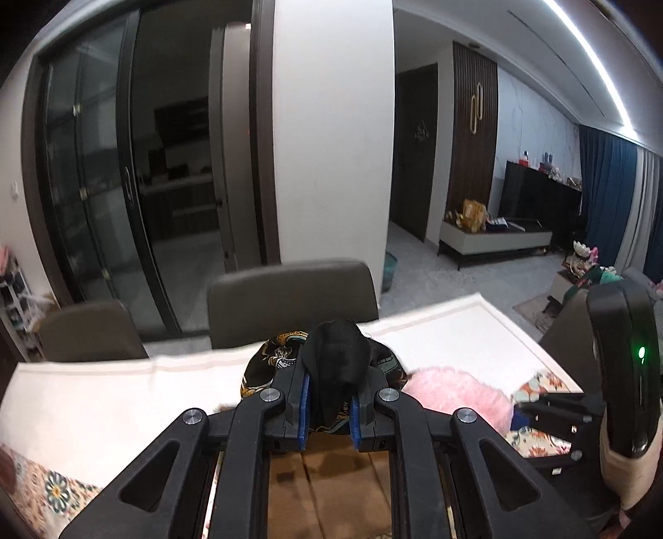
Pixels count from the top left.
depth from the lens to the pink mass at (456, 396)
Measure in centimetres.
Maybe 13.4 centimetres.
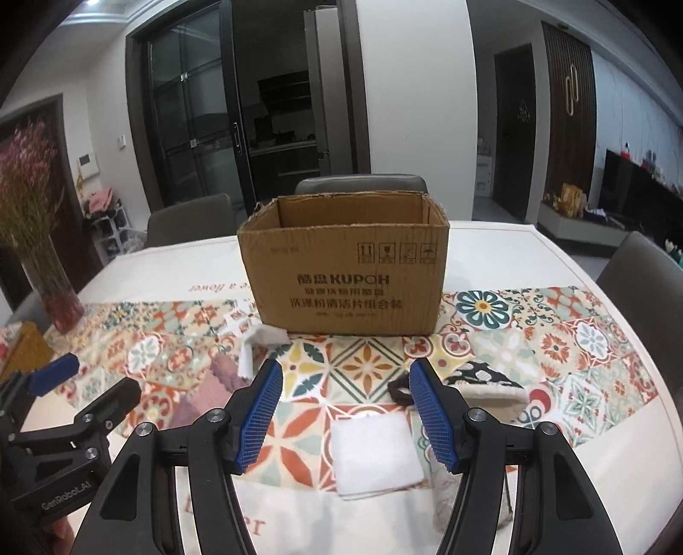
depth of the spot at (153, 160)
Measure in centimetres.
Maybe 133.4 centimetres.
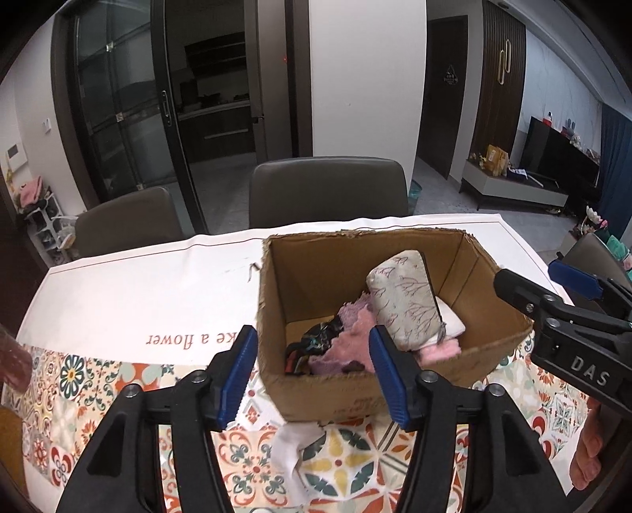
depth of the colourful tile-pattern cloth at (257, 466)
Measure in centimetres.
Maybe 20.0 centimetres.
